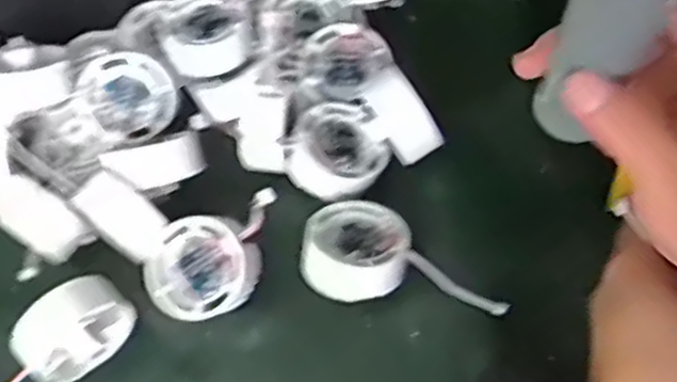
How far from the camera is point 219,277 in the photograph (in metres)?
0.45

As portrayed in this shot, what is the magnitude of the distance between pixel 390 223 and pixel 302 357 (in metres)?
0.09

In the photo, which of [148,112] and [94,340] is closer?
[94,340]

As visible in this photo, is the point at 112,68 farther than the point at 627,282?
Yes

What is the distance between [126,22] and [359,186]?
193mm

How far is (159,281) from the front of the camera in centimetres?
45.6

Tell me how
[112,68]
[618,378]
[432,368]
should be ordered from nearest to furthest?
[618,378]
[432,368]
[112,68]

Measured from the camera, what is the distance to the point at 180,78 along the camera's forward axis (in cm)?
50.7

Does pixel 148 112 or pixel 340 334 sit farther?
pixel 148 112

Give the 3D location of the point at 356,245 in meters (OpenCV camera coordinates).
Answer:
(0.010, 0.029, 0.439)

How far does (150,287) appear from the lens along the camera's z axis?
0.46 m

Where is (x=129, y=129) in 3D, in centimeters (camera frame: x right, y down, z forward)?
(-12.6, -3.7, 50.3)

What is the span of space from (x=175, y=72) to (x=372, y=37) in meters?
0.12

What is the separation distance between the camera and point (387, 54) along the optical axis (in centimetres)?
49.6

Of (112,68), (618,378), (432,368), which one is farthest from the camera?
(112,68)

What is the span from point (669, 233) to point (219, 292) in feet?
0.80

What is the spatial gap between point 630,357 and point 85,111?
33.8 cm

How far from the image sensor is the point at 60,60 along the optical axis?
51.8cm

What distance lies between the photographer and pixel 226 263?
0.45m

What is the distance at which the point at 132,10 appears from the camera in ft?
1.77

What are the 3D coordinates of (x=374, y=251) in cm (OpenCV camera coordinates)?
(1.9, 3.2, 43.8)

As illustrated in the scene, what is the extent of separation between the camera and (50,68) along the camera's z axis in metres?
0.50

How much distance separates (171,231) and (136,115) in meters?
0.09
